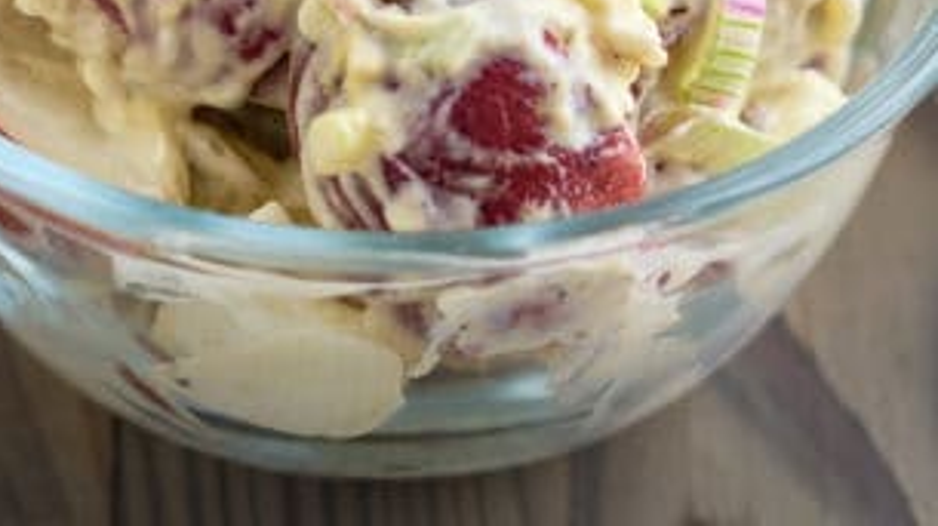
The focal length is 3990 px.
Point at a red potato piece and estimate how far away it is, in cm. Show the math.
Pixel: (456, 106)
Opposite edges: (293, 84), (631, 133)
Span in the image = sqrt((631 - 293)^2 + (133 - 84)^2) = 342 px
Actual span: about 4.2 cm
Distance from the camera = focal length * actual span / span in the image = 3990 * 4.2 / 342 = 49.0 cm
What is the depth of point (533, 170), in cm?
49.3
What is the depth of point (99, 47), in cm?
51.7
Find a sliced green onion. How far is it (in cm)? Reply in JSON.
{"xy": [727, 23], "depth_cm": 51.8}
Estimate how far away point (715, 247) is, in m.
0.511
